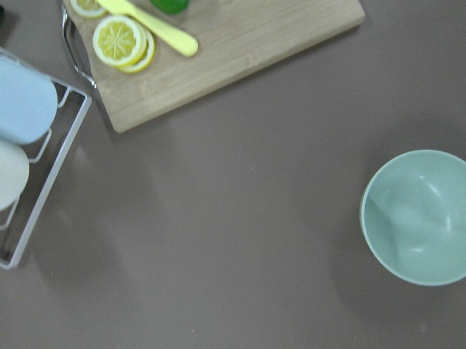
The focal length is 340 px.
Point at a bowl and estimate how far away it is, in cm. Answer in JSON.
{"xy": [413, 203], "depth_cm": 40.1}
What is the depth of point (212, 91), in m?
0.42
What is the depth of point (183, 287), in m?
0.41
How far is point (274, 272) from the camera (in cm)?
40.2
